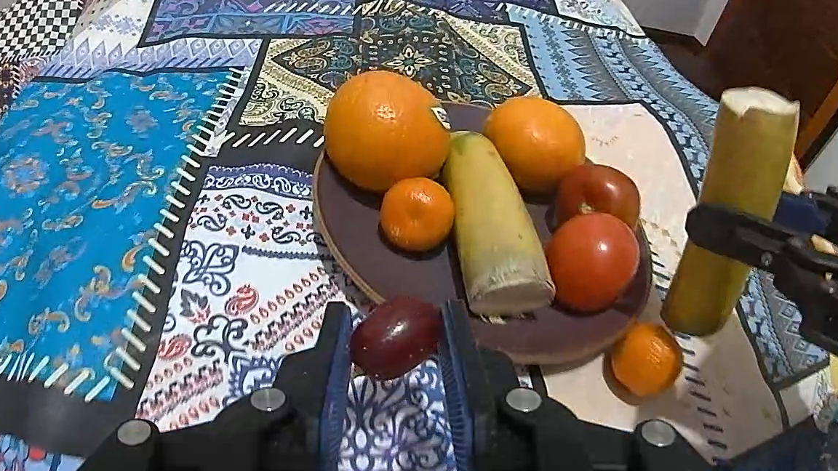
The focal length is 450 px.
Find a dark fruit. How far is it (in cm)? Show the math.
Location: (398, 334)
Edges: (375, 308), (416, 365)
Size in the image = √((416 − 375)² + (365 − 308)²) = 70 px
Actual size ≈ 1.8 cm
Distance = focal length × actual size / size in the image = 450 × 1.8 / 70 = 11.6 cm
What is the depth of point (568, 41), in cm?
41.5
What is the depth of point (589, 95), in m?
0.365
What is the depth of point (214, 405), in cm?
15.1
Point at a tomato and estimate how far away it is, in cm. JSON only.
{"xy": [593, 252], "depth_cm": 19.0}
